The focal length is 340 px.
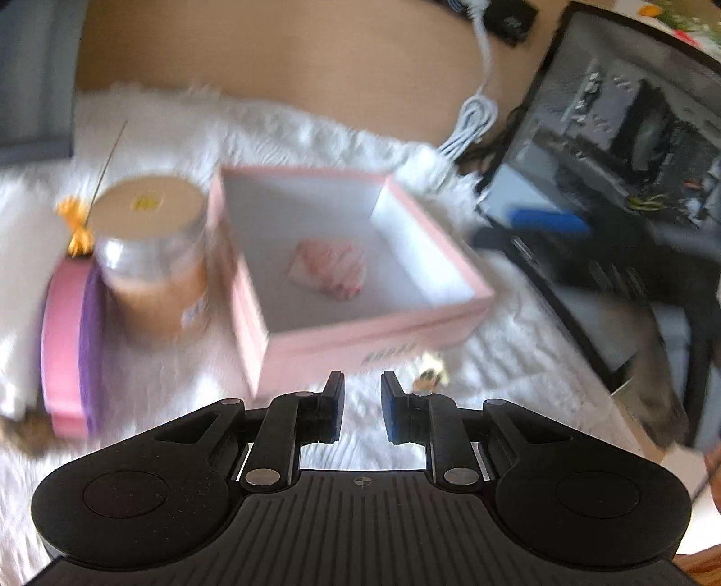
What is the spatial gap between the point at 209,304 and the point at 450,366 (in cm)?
21.2

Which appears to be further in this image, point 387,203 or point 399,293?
point 387,203

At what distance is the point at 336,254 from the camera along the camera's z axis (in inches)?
12.89

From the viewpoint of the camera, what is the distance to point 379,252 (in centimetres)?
37.6

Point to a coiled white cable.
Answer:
(473, 122)

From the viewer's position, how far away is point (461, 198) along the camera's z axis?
1.633ft

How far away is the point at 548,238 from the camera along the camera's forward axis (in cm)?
40.5

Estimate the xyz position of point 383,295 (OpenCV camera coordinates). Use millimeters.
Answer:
(19, -2, 327)

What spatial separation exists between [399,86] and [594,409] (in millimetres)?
488

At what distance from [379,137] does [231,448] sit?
1.588 ft

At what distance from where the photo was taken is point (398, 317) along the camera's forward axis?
21.7cm

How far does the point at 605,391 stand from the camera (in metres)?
0.324

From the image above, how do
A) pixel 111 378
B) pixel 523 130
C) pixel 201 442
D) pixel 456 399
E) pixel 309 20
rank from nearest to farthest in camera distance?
pixel 201 442
pixel 111 378
pixel 456 399
pixel 309 20
pixel 523 130

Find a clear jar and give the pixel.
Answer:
(151, 257)

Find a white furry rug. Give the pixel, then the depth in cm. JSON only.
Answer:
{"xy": [316, 131], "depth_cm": 40.9}

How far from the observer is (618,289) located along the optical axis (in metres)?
0.316

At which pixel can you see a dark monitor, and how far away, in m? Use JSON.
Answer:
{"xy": [631, 180], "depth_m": 0.295}

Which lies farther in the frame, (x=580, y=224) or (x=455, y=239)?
(x=455, y=239)

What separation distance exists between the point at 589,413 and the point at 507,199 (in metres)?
0.321

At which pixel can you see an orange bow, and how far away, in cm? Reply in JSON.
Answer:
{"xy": [77, 226], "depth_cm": 21.8}

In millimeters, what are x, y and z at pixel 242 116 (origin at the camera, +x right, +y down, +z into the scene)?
(-145, -217, 343)

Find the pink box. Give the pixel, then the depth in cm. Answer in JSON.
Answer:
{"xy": [361, 289], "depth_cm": 32.2}

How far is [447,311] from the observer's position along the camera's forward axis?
0.806 ft
